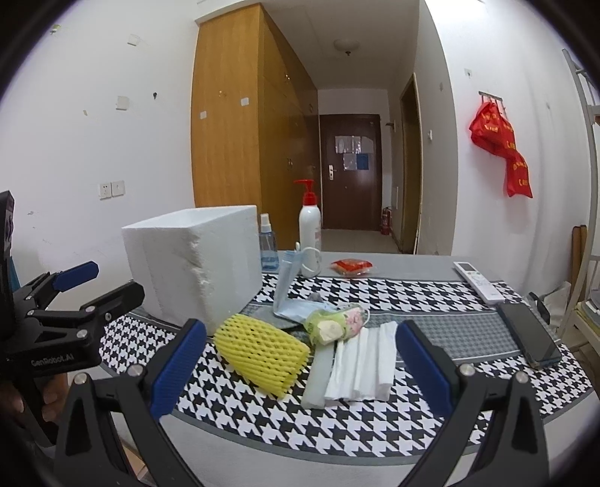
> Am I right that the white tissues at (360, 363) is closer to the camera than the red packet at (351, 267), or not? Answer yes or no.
yes
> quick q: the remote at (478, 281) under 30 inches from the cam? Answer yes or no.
yes
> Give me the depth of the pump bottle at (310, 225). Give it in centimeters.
44.8
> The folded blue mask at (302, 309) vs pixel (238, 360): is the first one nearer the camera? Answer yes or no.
no
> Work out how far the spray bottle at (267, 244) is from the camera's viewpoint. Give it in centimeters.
51.9
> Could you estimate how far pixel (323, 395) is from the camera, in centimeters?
19.8
